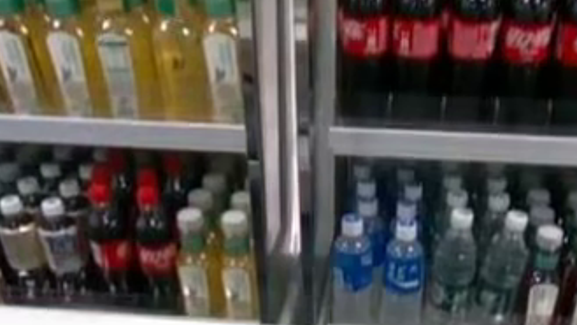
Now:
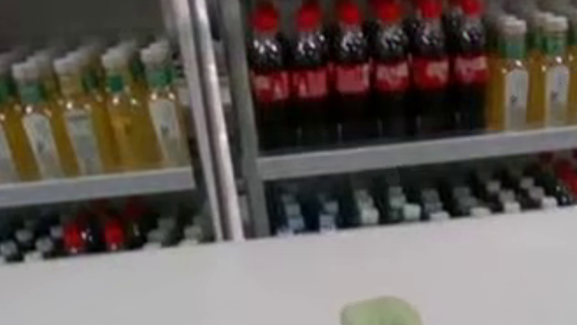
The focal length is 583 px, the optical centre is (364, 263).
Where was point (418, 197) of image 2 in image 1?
[524, 198]
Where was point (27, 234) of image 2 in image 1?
[53, 170]
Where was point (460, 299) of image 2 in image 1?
out of view
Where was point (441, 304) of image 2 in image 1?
out of view
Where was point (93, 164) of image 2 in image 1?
[129, 104]
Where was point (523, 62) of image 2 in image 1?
out of view
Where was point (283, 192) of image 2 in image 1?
[357, 163]
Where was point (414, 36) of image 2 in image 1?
out of view
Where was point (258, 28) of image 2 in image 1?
out of view
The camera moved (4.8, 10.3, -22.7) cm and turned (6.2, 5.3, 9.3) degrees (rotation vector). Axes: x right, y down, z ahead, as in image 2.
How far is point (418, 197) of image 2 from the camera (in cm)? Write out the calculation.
Same point in image 1: (524, 198)
Lens distortion: small
With the camera's turn undone = (524, 198) rotated by (-6.2, -5.3, -9.3) degrees = (459, 242)
Parallax in y = 242 - 197 = 45 px
Pixels from centre = 242 - 263 = -21 px
Depth = (focal length · move down - pixels from centre · move ahead) / parallax = (583 · 10.3 - (-21) · (-22.7)) / 45 = (6004.9 - 476.7) / 45 = 5528.2 / 45 = 122.8 cm
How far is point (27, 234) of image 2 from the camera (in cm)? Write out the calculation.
Same point in image 1: (53, 170)
Lens distortion: small
With the camera's turn undone = (53, 170) rotated by (-6.2, -5.3, -9.3) degrees = (-24, 288)
Parallax in y = 288 - 234 = 54 px
Pixels from centre = 288 - 263 = 25 px
Depth = (focal length · move down - pixels from centre · move ahead) / parallax = (583 · 10.3 - 25 · (-22.7)) / 54 = (6004.9 - (-567.5)) / 54 = 6572.4 / 54 = 121.7 cm
